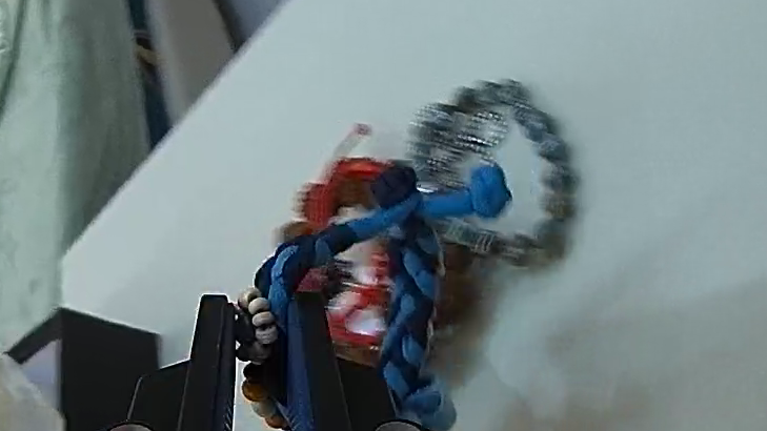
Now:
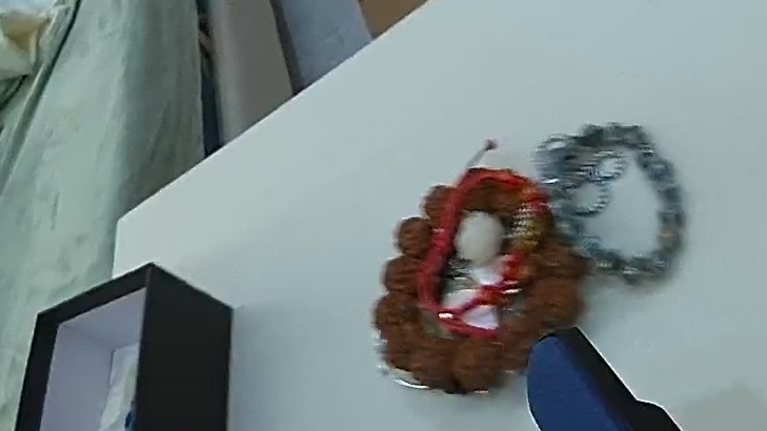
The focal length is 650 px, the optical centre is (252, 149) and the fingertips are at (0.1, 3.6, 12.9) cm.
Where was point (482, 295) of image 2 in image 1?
[361, 299]
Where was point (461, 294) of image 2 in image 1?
[344, 299]
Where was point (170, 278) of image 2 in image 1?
[85, 318]
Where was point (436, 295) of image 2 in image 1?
[320, 303]
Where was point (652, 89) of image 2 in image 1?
[534, 32]
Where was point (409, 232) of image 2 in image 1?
[290, 238]
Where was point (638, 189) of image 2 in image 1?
[521, 153]
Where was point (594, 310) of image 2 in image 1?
[487, 300]
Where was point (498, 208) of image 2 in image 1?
[369, 200]
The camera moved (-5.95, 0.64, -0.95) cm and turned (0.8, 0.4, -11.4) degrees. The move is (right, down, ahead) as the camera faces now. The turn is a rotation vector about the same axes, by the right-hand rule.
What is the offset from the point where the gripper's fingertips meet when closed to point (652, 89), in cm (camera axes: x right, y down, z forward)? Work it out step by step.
Match in image 1: (534, 32)
Lens distortion: too large to triangulate
Depth by eye ≈ 22.6 cm
Right of the camera ≈ 16.2 cm
Down from the camera ≈ -2.4 cm
Offset = (right, down, depth) - fingertips = (16.2, -2.4, 22.6) - (0.1, 3.6, 12.9) = (16.1, -6.0, 9.7) cm
Between the fingers? no
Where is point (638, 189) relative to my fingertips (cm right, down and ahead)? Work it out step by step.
Match in image 1: (521, 153)
Lens distortion: too large to triangulate
Depth by eye ≈ 21.2 cm
Right of the camera ≈ 14.5 cm
Down from the camera ≈ 1.5 cm
Offset = (right, down, depth) - fingertips = (14.5, 1.5, 21.2) - (0.1, 3.6, 12.9) = (14.4, -2.1, 8.3) cm
Between the fingers? no
